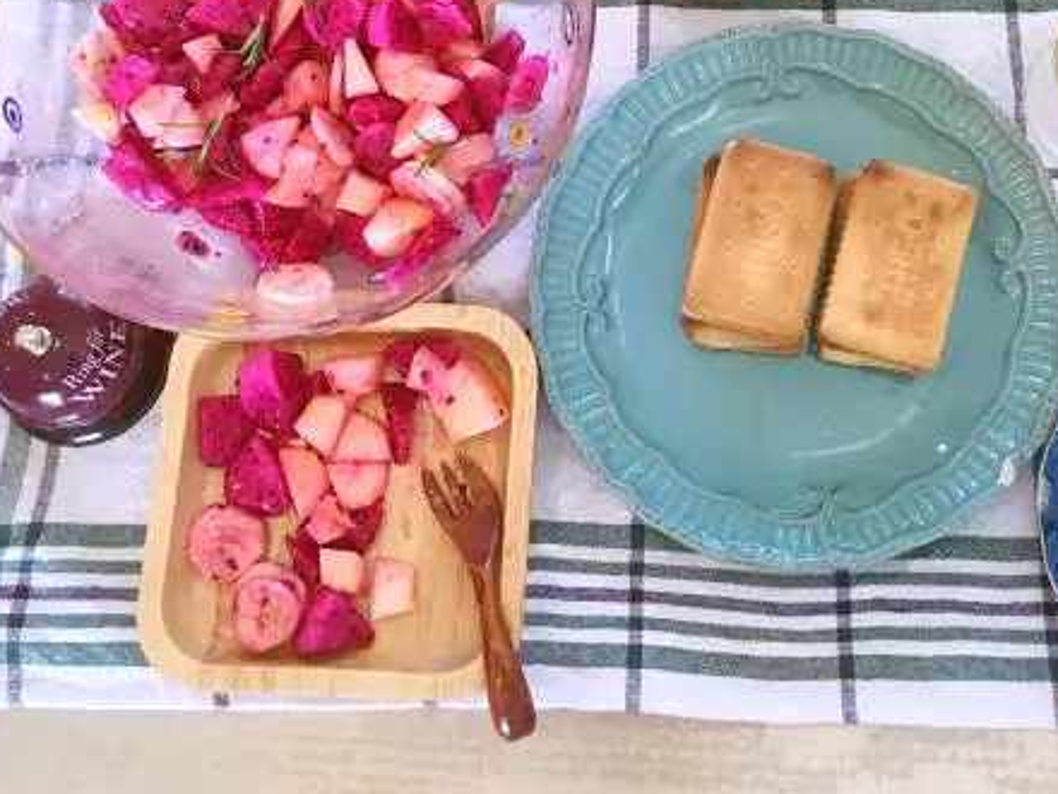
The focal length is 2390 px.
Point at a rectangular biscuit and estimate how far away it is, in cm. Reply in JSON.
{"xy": [758, 249], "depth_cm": 88.4}
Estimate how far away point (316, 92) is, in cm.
86.9
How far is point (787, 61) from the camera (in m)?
0.93
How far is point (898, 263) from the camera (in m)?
0.89
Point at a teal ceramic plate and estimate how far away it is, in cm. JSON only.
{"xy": [801, 410], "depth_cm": 90.2}
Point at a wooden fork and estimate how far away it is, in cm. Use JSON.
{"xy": [482, 561], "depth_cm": 86.9}
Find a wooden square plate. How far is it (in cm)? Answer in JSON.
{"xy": [402, 535], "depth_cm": 89.8}
